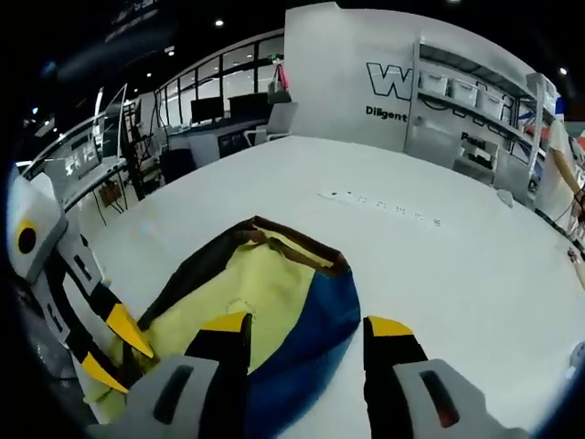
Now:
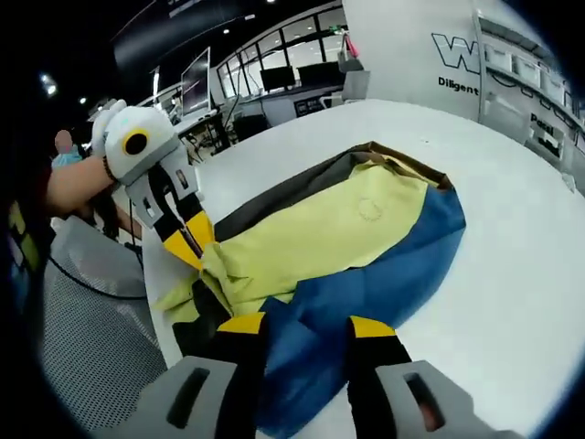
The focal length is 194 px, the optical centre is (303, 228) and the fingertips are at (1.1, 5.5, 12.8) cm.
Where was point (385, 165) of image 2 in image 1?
[271, 244]
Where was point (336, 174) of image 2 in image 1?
[215, 260]
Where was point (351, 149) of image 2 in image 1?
[232, 228]
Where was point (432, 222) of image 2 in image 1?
[315, 325]
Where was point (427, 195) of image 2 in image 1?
[312, 286]
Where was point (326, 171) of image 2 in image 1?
[204, 258]
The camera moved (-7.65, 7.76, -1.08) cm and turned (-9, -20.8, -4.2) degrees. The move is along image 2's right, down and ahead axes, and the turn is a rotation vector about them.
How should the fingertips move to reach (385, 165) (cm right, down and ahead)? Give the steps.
In image 1: (271, 244)
Lens distortion: too large to triangulate
Estimated depth ~ 27.0 cm
Right of the camera ~ 12.6 cm
Down from the camera ~ -9.8 cm
From the fingertips = (right, down, depth) - fingertips = (12.6, -9.8, 27.0) - (1.1, 5.5, 12.8) = (11.5, -15.3, 14.2) cm
Would the fingertips close on that exact spot? no
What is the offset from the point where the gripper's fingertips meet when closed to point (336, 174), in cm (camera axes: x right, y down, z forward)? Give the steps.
In image 1: (215, 260)
Lens distortion: too large to triangulate
Estimated depth ~ 26.8 cm
Right of the camera ~ 4.8 cm
Down from the camera ~ -7.9 cm
From the fingertips = (right, down, depth) - fingertips = (4.8, -7.9, 26.8) - (1.1, 5.5, 12.8) = (3.7, -13.4, 14.0) cm
Would the fingertips close on that exact spot? no
